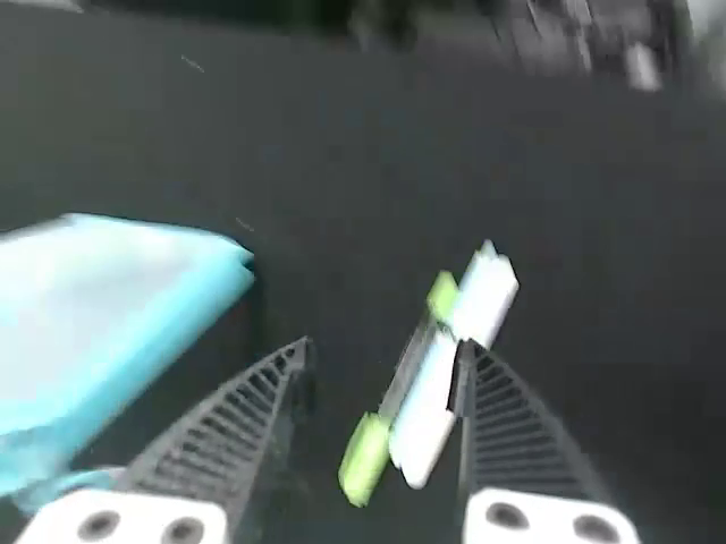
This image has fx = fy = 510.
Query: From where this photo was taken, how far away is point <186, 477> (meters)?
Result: around 0.083 meters
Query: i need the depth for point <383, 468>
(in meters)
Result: around 0.277 meters
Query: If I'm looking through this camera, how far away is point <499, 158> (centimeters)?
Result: around 35.6 centimeters
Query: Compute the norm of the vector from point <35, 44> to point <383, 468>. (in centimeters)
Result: around 44.1 centimeters
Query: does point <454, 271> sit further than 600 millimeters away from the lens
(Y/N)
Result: N
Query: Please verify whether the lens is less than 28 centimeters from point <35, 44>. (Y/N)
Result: N
